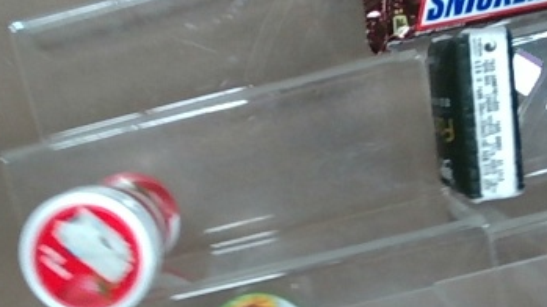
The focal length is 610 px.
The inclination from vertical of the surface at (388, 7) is 71 degrees.
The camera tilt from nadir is 4 degrees.
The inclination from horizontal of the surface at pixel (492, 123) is 3 degrees.
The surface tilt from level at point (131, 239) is 3 degrees.
